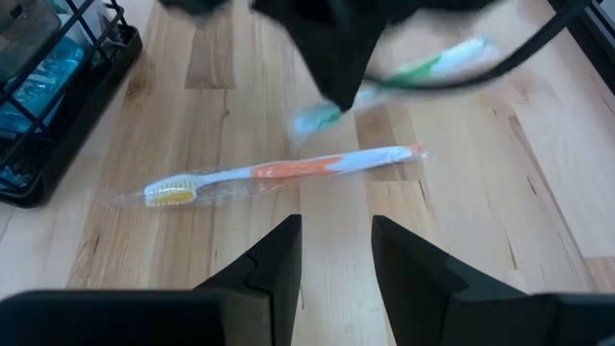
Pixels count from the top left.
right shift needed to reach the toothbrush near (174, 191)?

nope

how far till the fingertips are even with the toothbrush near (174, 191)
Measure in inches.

3.3 in

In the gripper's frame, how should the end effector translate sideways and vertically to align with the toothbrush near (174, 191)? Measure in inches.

left: 3.7 in / down: 0.9 in

